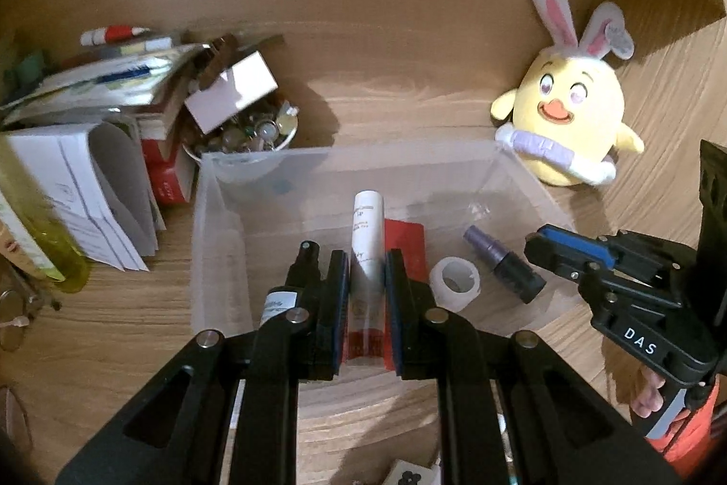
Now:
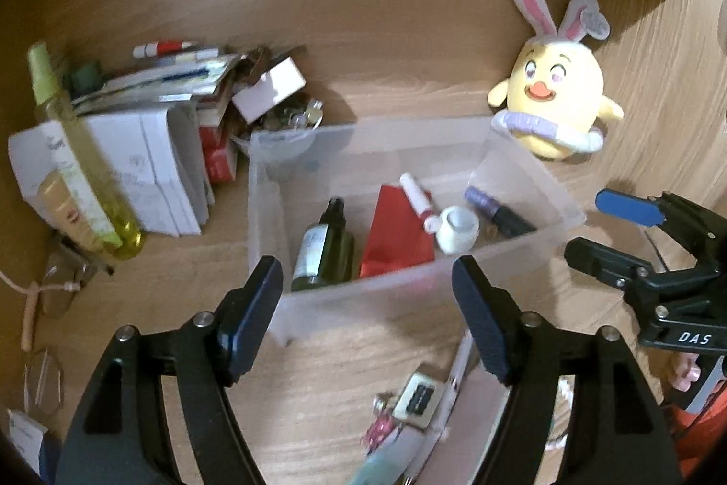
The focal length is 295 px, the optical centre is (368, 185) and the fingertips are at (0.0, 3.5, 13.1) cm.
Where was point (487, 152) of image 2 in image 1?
[490, 176]
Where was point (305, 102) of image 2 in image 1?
[277, 106]
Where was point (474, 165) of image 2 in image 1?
[476, 192]
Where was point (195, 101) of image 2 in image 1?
[130, 113]
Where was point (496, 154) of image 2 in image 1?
[500, 179]
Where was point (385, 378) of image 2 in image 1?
[366, 461]
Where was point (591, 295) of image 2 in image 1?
[590, 351]
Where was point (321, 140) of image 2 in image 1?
[291, 160]
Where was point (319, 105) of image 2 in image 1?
[294, 111]
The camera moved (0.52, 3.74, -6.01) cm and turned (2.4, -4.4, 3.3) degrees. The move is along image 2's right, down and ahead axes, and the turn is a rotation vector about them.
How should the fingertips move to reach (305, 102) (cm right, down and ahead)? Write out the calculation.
Match in image 1: (277, 106)
Lens distortion: small
Without the rotation = (277, 106) rotated by (-2.4, 4.4, -3.3) degrees = (298, 125)
Shift in y = 125 - 102 = 23 px
Pixels from centre = 125 - 185 = -60 px
Depth = (focal length · move down - pixels from centre · move ahead) / shift = (295 · 3.74 - (-60) · (-6.01)) / 23 = (1103.3 - 360.6) / 23 = 742.7 / 23 = 32.3 cm
Right of the camera ≈ -7.2 cm
Down from the camera ≈ -9.4 cm
From the fingertips = (right, down, depth) - fingertips = (-7.2, -9.4, 32.3) - (0.0, 3.5, 13.1) = (-7.2, -12.9, 19.2) cm
Would closing now pinch that exact spot? no
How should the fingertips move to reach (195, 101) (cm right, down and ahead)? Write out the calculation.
Match in image 1: (130, 113)
Lens distortion: large, but it has little effect on this depth
Without the rotation = (130, 113) rotated by (-2.4, 4.4, -3.3) degrees = (164, 142)
Shift in y = 142 - 101 = 41 px
Pixels from centre = 142 - 185 = -43 px
Depth = (focal length · move down - pixels from centre · move ahead) / shift = (295 · 3.74 - (-43) · (-6.01)) / 41 = (1103.3 - 258.43) / 41 = 844.87 / 41 = 20.6 cm
Right of the camera ≈ -14.3 cm
Down from the camera ≈ -6.8 cm
From the fingertips = (right, down, depth) - fingertips = (-14.3, -6.8, 20.6) - (0.0, 3.5, 13.1) = (-14.3, -10.3, 7.5) cm
Would closing now pinch that exact spot? no
